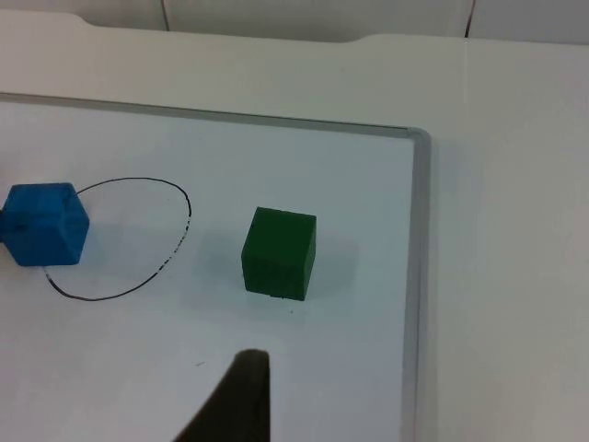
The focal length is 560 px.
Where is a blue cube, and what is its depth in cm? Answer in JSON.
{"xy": [45, 224], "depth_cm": 42.9}
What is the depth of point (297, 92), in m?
0.626
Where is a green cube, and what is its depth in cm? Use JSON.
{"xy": [278, 253], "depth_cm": 40.4}
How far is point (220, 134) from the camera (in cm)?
57.6
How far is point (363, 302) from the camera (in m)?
0.434
